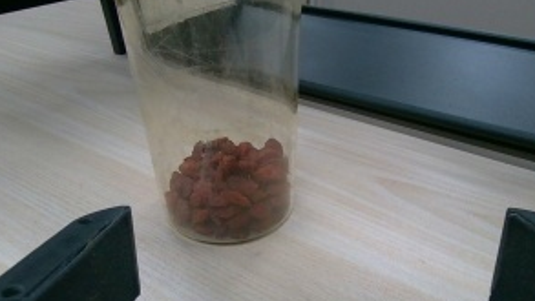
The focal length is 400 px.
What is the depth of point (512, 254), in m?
0.087
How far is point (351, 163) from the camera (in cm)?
23.2
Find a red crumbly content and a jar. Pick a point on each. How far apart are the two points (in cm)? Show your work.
Red crumbly content: at (227, 197), depth ≈ 16.5 cm
Jar: at (210, 26), depth ≈ 12.7 cm
Offset in the image plane ≈ 5.5 cm
Depth offset = 16.5 − 12.7 = 3.8 cm
Total distance = √(offset in the image plane² + depth offset²) = √(5.5² + 3.8²) = 6.7 cm
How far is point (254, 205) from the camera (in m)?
0.171
